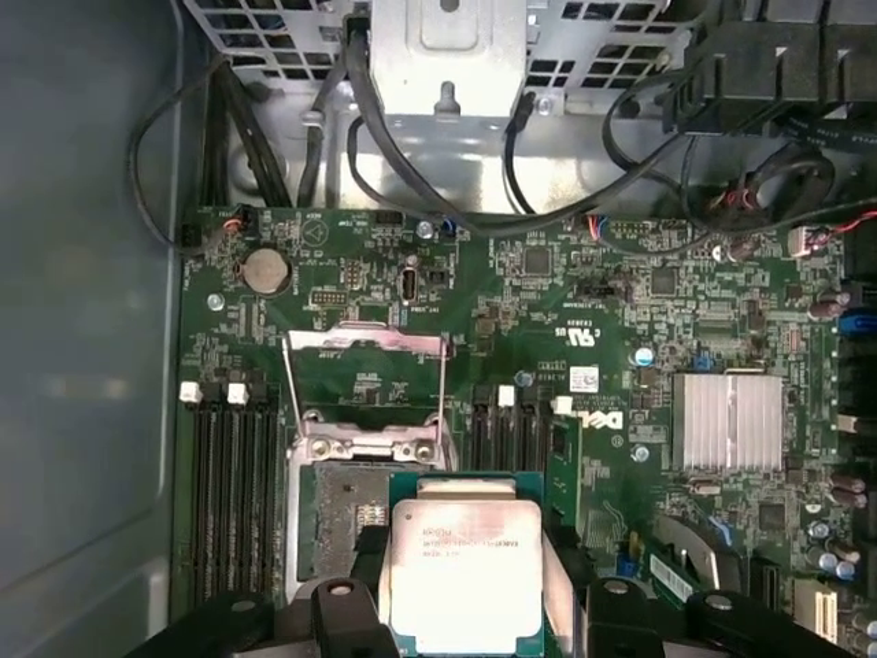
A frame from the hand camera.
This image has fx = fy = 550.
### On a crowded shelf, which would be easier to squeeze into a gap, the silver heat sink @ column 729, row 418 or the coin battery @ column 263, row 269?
The coin battery

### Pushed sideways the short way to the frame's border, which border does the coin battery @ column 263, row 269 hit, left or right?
Left

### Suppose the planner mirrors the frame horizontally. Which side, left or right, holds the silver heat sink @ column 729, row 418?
Left

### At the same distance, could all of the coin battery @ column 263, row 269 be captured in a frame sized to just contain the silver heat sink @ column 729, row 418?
Yes

